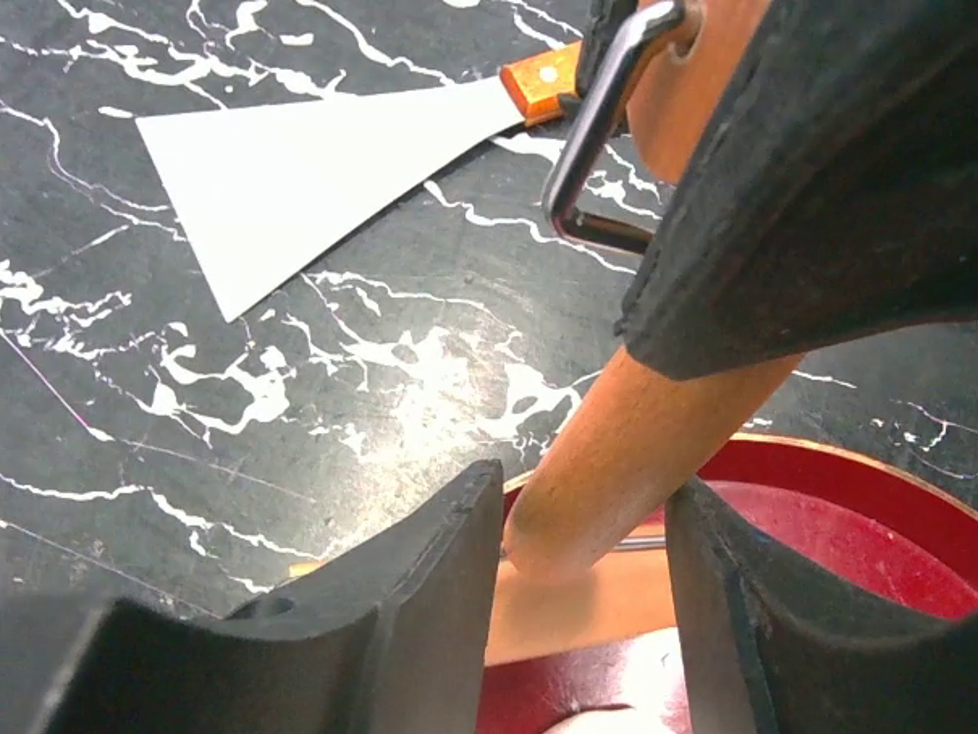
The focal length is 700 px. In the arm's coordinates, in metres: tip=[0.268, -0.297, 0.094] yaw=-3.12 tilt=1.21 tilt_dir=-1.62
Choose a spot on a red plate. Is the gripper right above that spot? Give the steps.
Red plate: pixel (873, 524)
Spot straight below the gripper: (580, 478)
Gap right in the picture: about 0.117 m
Gap up in the picture: about 0.004 m
Picture right, in the arm's axes = (cos(yaw), sin(yaw)) = (cos(-3.12), sin(-3.12)) = (-1.000, -0.022)
Picture up, in the arm's axes = (-sin(yaw), cos(yaw)) = (0.022, -1.000)
Move = gap right * picture right + gap up * picture up = 0.117 * (-1.000, -0.022) + 0.004 * (0.022, -1.000) = (-0.117, -0.007) m
Goal = tip + move = (0.268, -0.297) + (-0.117, -0.007) = (0.151, -0.304) m
Distance to move = sqrt((-0.117)^2 + (-0.007)^2) = 0.117 m
Lined up (within 0.02 m)? 0.117 >= 0.02, so no
